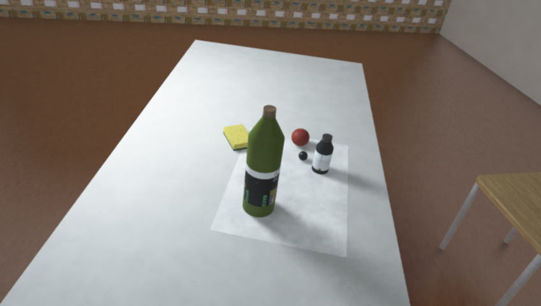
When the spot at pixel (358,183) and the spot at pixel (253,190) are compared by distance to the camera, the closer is the spot at pixel (253,190).
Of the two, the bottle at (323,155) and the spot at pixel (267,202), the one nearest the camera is the spot at pixel (267,202).
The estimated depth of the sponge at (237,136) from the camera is 1.261 metres.
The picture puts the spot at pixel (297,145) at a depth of 1.287 metres.
